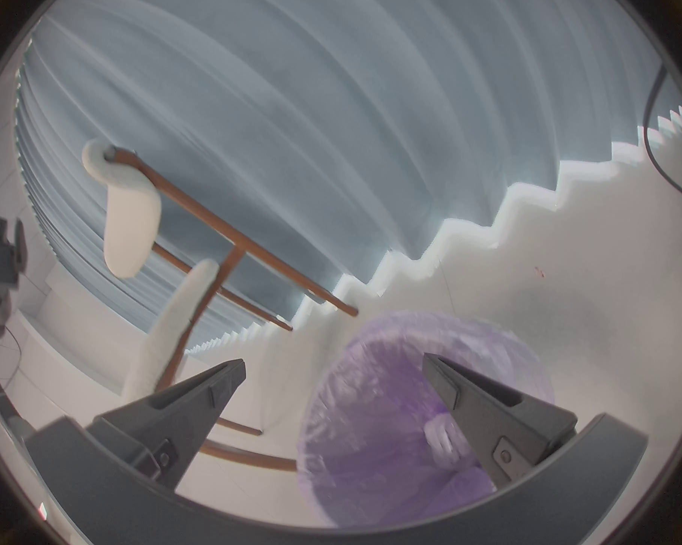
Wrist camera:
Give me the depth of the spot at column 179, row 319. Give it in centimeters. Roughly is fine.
Its depth is about 23 centimeters.
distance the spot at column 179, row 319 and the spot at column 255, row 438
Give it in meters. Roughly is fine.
About 0.65 meters apart.
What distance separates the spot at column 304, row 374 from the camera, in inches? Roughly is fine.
I'd say 24 inches.
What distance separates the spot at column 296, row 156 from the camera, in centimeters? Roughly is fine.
42 centimeters.
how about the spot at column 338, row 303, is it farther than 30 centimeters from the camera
Yes.
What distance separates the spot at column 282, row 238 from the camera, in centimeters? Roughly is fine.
The spot at column 282, row 238 sits about 60 centimeters away.
